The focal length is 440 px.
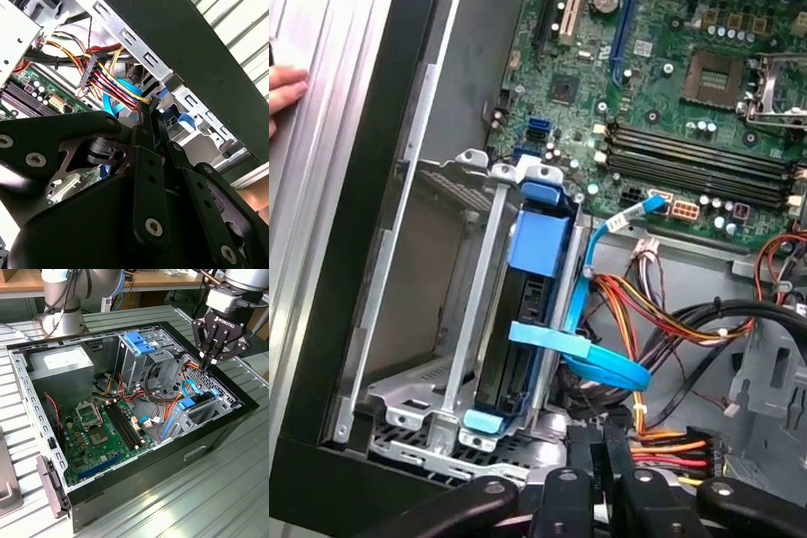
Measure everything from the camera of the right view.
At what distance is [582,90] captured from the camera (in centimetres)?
34.4

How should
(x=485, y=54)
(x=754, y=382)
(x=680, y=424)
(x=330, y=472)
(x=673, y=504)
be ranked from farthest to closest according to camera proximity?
1. (x=680, y=424)
2. (x=485, y=54)
3. (x=754, y=382)
4. (x=330, y=472)
5. (x=673, y=504)

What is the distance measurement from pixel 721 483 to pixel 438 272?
0.259 metres

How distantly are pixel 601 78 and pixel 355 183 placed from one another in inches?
8.82

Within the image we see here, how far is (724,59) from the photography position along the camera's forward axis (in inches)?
12.86

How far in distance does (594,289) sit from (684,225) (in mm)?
82

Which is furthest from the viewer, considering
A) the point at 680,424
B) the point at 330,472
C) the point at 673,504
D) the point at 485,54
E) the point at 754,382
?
the point at 680,424

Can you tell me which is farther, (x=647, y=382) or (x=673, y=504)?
(x=647, y=382)

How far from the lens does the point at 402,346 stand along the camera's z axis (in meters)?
0.285

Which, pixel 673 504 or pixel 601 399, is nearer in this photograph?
pixel 673 504

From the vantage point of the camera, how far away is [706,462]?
0.160 metres

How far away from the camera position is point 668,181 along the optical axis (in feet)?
1.067

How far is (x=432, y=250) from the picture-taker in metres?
0.308

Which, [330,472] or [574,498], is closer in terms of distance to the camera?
[574,498]

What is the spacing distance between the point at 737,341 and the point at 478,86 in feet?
0.877

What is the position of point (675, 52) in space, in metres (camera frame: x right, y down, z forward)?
(0.106, -0.166, 0.336)

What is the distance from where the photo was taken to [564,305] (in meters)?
0.207

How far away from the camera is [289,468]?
7.58 inches

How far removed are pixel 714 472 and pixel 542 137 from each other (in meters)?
0.260

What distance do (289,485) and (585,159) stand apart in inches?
10.65

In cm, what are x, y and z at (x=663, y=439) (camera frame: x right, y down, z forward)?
(4.8, 6.6, 16.7)

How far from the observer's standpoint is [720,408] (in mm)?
328

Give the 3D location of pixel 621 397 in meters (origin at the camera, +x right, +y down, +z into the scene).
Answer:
(0.053, 0.081, 0.275)
